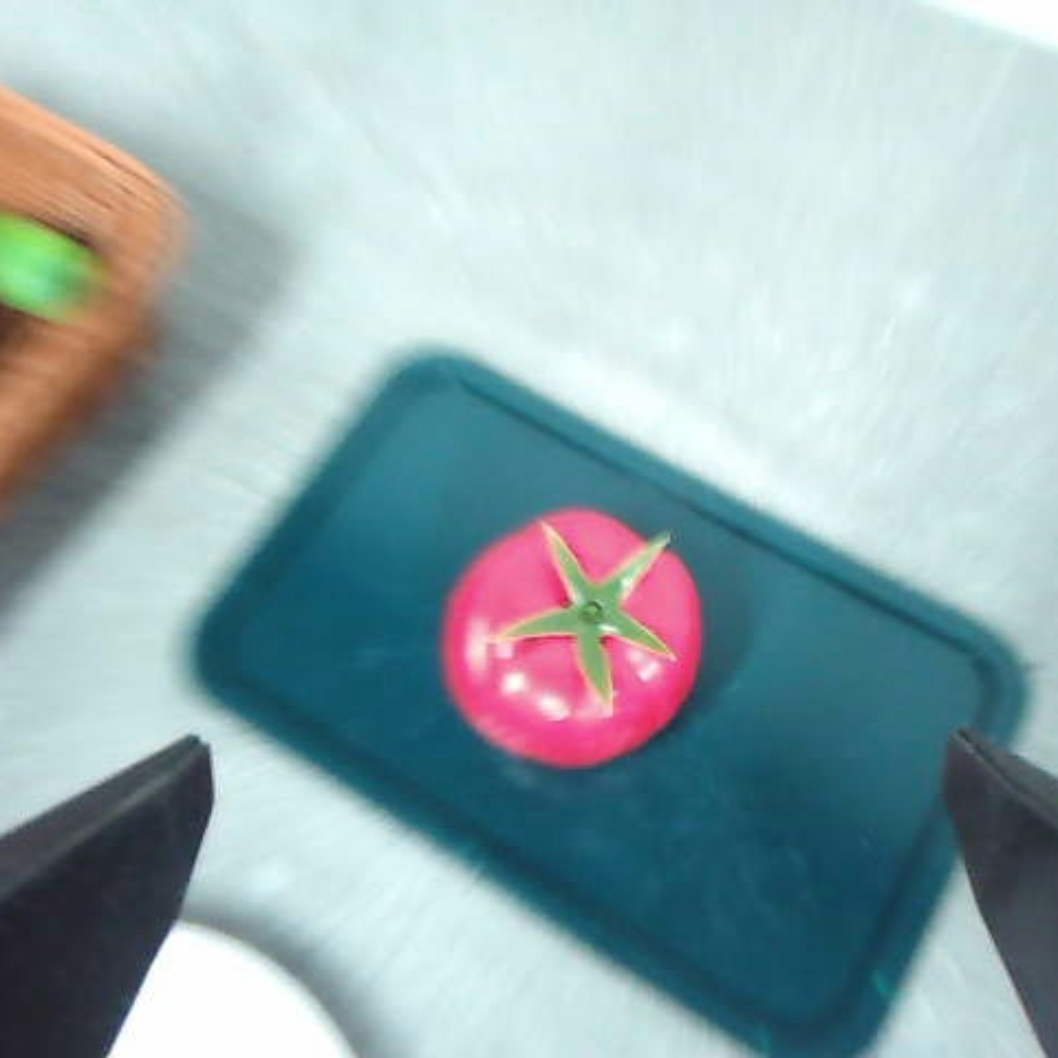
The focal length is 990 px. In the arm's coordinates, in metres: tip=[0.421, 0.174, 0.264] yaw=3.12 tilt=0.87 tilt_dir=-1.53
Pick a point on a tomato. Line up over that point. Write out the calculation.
Tomato: at (571, 646)
Where the gripper would land: (627, 952)
Offset right in the picture ≈ -0.013 m
Offset up in the picture ≈ 0.076 m
Picture right, in the arm's axes = (cos(yaw), sin(yaw)) = (cos(3.12), sin(3.12)) = (-1.000, 0.022)
Picture up, in the arm's axes = (-sin(yaw), cos(yaw)) = (-0.022, -1.000)
Move = offset right * picture right + offset up * picture up = -0.013 * (-1.000, 0.022) + 0.076 * (-0.022, -1.000) = (0.011, -0.076) m
Target = tip + move = (0.421, 0.174) + (0.011, -0.076) = (0.432, 0.098) m
Distance to move = sqrt(0.011^2 + (-0.076)^2) = 0.077 m
Lined up already (within 0.02 m)? 0.077 >= 0.02, so no
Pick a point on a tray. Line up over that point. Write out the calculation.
Tray: at (823, 880)
Where the gripper would land: (627, 952)
Offset right in the picture ≈ 0.065 m
Offset up in the picture ≈ 0.021 m
Picture right, in the arm's axes = (cos(yaw), sin(yaw)) = (cos(3.12), sin(3.12)) = (-1.000, 0.022)
Picture up, in the arm's axes = (-sin(yaw), cos(yaw)) = (-0.022, -1.000)
Move = offset right * picture right + offset up * picture up = 0.065 * (-1.000, 0.022) + 0.021 * (-0.022, -1.000) = (-0.065, -0.020) m
Target = tip + move = (0.421, 0.174) + (-0.065, -0.020) = (0.356, 0.154) m
Distance to move = sqrt((-0.065)^2 + (-0.020)^2) = 0.068 m
Lined up already (within 0.02 m)? 0.068 >= 0.02, so no
